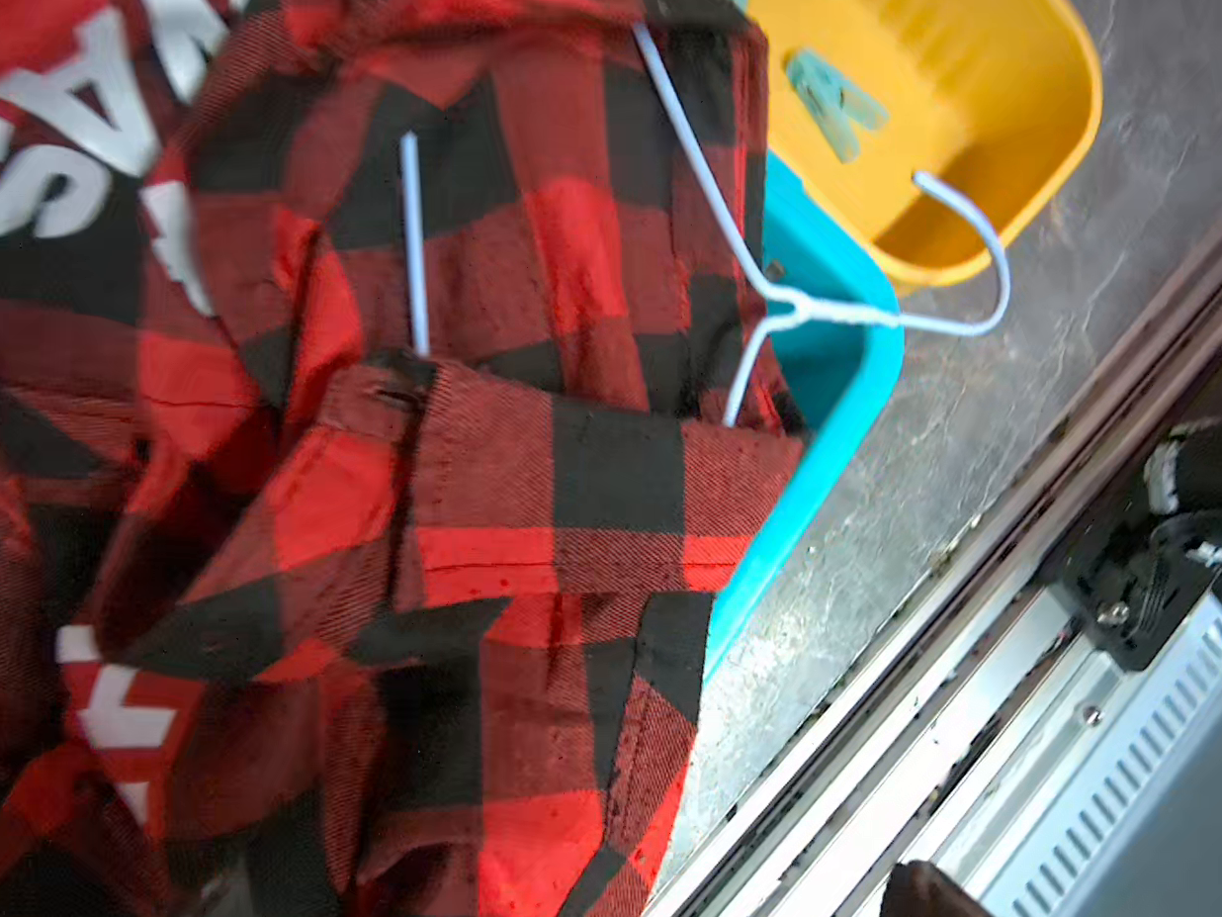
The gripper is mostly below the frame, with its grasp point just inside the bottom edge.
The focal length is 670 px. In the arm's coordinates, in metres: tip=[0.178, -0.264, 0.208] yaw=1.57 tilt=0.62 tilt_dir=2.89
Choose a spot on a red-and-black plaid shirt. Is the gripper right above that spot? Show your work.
Red-and-black plaid shirt: at (451, 570)
Where the gripper would land: (521, 779)
Gap right in the image ≈ -0.018 m
Gap up in the image ≈ 0.048 m
Image right, in the arm's axes = (cos(yaw), sin(yaw)) = (cos(1.57), sin(1.57)) = (0.001, 1.000)
Image up, in the arm's axes = (-sin(yaw), cos(yaw)) = (-1.000, 0.001)
Move = gap right · image right + gap up · image up = -0.018 · (0.001, 1.000) + 0.048 · (-1.000, 0.001) = (-0.048, -0.018) m
New position = tip + move = (0.178, -0.264) + (-0.048, -0.018) = (0.130, -0.282) m
Distance to move = √((-0.048)² + (-0.018)²) = 0.051 m
Lined up (within 0.02 m)? 0.051 ≥ 0.02, so no
